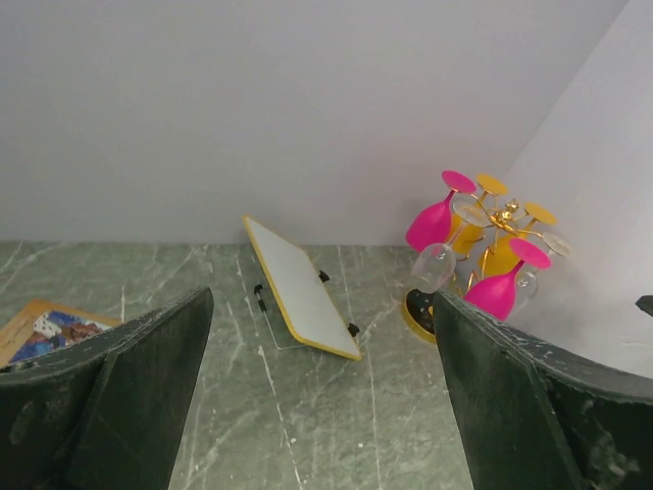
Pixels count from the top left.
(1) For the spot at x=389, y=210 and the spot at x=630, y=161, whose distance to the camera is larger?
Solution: The spot at x=389, y=210
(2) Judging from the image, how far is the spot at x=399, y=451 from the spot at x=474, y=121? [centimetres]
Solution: About 69.1 cm
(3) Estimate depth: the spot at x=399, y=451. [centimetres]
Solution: About 65.4 cm
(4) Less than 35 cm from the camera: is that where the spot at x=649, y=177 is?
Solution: No
